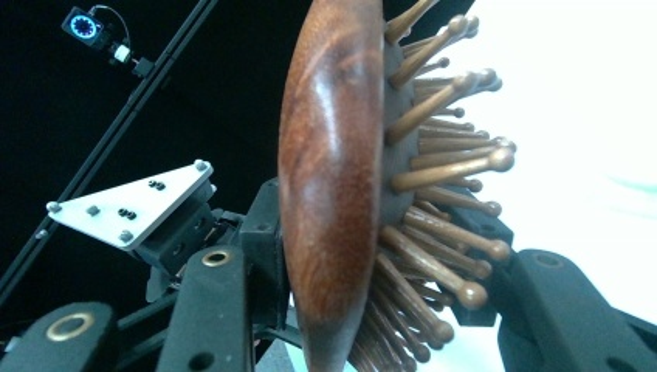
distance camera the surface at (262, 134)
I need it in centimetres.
118.7 centimetres
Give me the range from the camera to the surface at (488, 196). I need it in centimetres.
29.0 centimetres
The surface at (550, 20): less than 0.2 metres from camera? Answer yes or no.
No
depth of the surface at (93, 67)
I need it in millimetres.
925 millimetres
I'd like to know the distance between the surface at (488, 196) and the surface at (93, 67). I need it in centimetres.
106.6 centimetres
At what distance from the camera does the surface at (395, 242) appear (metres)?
0.071 metres
